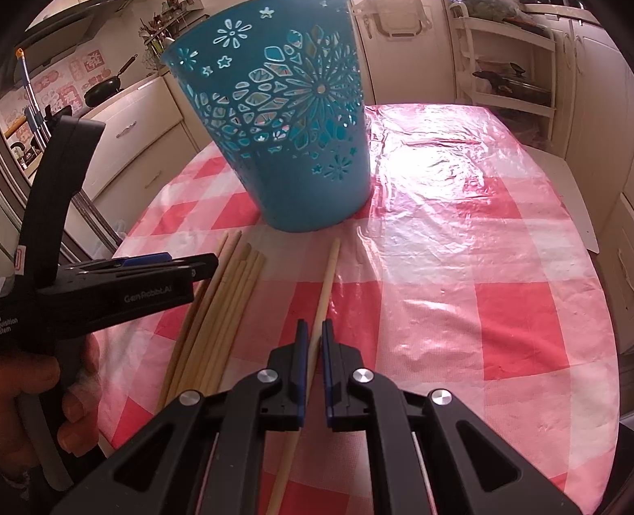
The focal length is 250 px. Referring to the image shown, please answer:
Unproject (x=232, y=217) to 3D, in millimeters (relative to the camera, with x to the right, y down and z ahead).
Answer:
(-83, -40, 233)

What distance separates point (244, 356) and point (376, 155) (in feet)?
0.72

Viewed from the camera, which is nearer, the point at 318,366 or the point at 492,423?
the point at 492,423

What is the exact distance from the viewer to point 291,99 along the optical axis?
10.9 cm

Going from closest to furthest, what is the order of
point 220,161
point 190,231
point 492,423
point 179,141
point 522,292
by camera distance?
point 492,423 < point 522,292 < point 190,231 < point 220,161 < point 179,141

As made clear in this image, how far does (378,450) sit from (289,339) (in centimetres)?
9.2

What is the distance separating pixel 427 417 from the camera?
2.37 inches

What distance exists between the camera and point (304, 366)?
8.7cm

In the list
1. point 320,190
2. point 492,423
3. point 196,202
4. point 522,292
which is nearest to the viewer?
point 492,423

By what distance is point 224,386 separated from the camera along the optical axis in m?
0.12

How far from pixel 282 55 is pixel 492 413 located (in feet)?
0.63

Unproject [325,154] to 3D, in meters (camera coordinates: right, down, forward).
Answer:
(0.005, -0.062, 0.142)

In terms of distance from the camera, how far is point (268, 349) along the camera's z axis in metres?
0.13

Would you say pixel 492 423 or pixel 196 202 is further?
pixel 196 202

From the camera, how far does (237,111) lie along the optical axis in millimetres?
111

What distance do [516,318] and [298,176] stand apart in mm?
153

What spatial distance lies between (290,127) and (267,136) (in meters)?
0.01

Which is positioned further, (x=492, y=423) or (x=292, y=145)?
(x=292, y=145)

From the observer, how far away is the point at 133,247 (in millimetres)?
258

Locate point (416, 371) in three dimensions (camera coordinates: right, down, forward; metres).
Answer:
(0.047, 0.054, 0.103)

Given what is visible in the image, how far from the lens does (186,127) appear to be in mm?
1245

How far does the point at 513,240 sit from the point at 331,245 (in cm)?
13.1

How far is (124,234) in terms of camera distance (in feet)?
2.35
